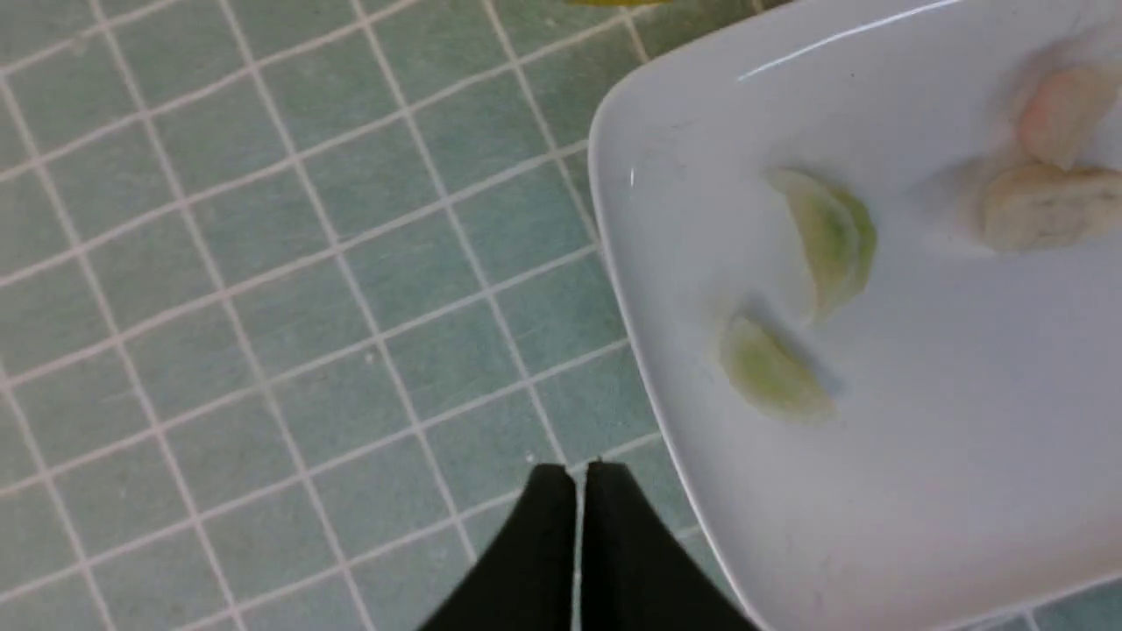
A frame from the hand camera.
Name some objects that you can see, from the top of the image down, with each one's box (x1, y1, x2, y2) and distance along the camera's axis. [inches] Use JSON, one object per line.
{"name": "white tray", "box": [589, 0, 1122, 631], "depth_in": 12.1}
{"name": "pink fruit piece", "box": [1018, 64, 1122, 170], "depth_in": 11.5}
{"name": "banana slice", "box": [982, 164, 1122, 252], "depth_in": 11.2}
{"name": "banana slice", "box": [768, 169, 877, 322], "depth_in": 11.9}
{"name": "banana slice", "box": [721, 316, 835, 422], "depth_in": 12.1}

